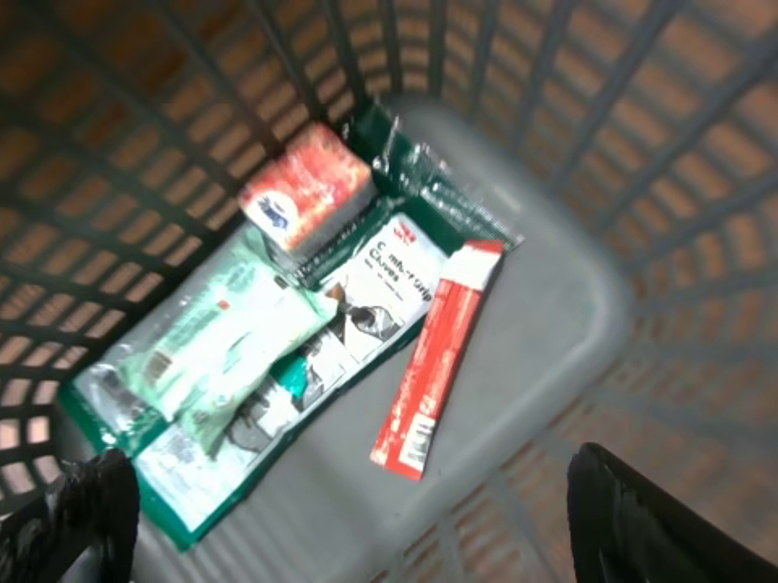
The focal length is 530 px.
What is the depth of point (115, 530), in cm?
8.2
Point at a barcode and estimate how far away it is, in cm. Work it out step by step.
Pixel: (420, 429)
Opposite edges: (410, 465), (426, 416)
Span in the image = √((426 − 410)² + (465 − 416)²) = 52 px
Physical span ≈ 3.2 cm
Depth = focal length × physical span / span in the image = 530 × 3.2 / 52 = 32.6 cm
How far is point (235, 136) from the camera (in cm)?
29.2
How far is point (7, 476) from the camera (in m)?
0.318
